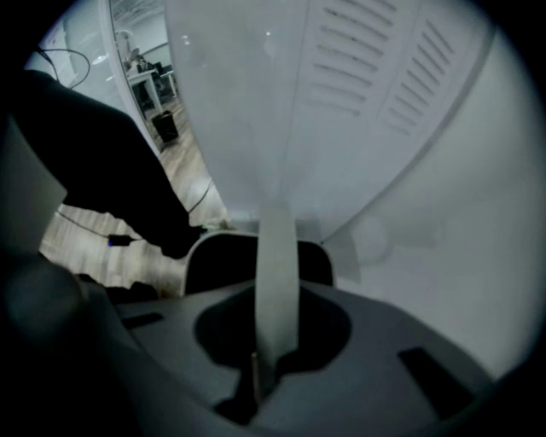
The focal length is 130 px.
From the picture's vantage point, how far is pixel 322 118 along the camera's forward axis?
9.2 cm

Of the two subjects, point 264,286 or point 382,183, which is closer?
point 264,286

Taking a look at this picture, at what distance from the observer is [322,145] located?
11.7cm

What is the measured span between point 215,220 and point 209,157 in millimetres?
466

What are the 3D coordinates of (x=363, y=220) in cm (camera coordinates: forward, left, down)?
(27.1, -21.3, 1.1)

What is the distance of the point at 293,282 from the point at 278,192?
0.414ft

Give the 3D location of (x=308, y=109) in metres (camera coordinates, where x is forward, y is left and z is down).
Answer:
(0.085, -0.027, -0.086)

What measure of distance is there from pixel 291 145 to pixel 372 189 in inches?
7.17

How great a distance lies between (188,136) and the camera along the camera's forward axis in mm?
993

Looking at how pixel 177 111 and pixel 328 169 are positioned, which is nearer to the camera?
pixel 328 169

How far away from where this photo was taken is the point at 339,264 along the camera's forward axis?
0.38 m

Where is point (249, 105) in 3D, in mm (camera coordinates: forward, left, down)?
(78, 19, -83)

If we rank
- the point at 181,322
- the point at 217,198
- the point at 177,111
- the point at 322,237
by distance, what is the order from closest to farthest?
the point at 181,322, the point at 322,237, the point at 217,198, the point at 177,111

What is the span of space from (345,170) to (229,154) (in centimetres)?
14.1

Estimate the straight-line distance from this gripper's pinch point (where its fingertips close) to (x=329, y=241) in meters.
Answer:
0.39

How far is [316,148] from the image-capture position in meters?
0.12

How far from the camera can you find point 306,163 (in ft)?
0.45

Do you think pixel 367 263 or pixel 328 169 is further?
pixel 367 263

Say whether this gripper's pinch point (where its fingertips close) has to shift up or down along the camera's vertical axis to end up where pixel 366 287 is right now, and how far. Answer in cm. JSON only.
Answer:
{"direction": "down", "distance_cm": 12.7}

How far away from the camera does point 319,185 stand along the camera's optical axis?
175 mm

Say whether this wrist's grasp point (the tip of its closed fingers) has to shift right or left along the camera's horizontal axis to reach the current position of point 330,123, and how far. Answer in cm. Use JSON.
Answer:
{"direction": "right", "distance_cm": 5.7}

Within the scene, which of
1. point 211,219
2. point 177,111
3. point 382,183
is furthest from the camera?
point 177,111

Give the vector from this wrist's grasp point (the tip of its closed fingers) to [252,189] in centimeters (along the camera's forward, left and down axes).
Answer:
(5.8, 2.3, -8.8)

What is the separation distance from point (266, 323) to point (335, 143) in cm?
16.3

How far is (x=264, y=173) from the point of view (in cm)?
14.4

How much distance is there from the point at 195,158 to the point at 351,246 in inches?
42.34

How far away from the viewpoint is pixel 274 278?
0.252 feet
